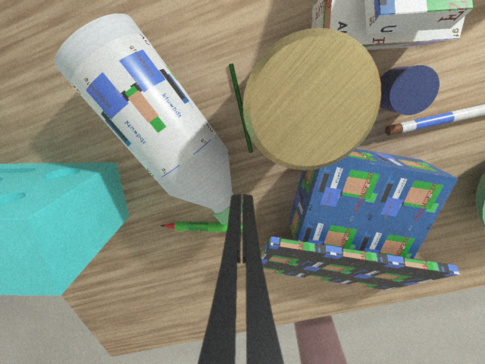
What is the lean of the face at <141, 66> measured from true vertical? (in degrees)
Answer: About 41°
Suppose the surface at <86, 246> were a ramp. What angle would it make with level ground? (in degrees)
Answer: About 90°
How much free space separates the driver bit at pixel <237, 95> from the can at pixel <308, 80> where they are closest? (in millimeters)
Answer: About 6 millimetres
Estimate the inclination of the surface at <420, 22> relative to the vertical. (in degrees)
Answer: About 27°
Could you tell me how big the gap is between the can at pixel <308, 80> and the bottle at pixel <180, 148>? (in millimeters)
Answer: About 33 millimetres
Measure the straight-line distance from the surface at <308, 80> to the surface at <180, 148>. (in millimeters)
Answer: About 106 millimetres
